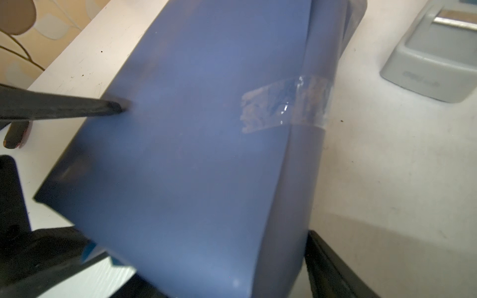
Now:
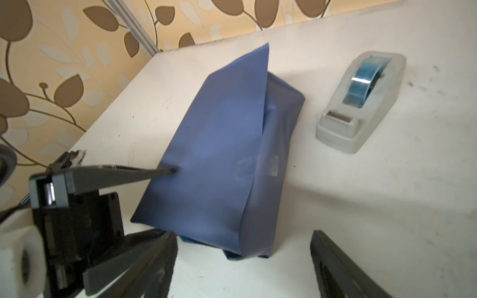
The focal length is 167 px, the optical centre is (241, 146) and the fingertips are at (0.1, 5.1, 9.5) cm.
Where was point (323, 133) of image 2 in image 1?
[405, 63]
